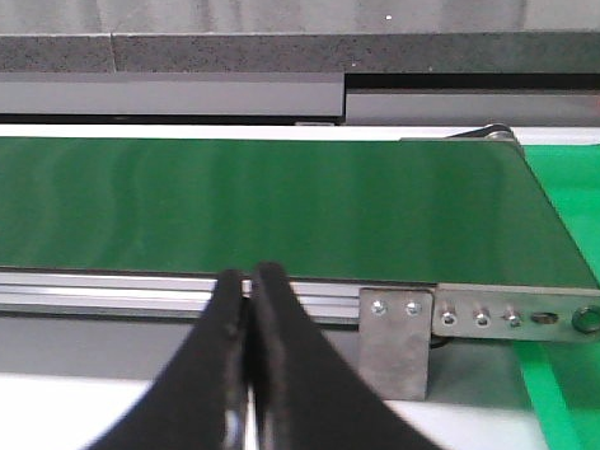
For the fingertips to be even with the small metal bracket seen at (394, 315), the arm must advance 15 centimetres.
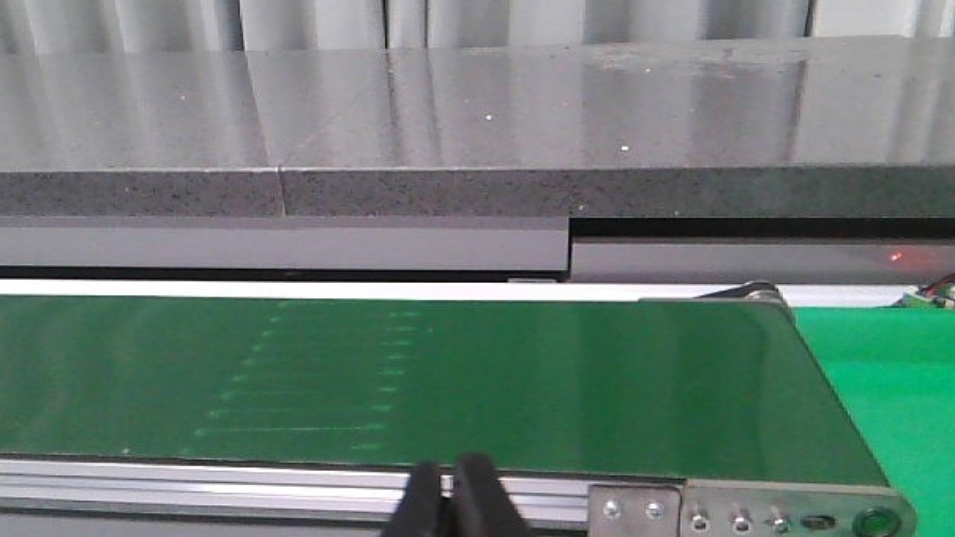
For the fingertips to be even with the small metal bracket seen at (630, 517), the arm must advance 15 centimetres.
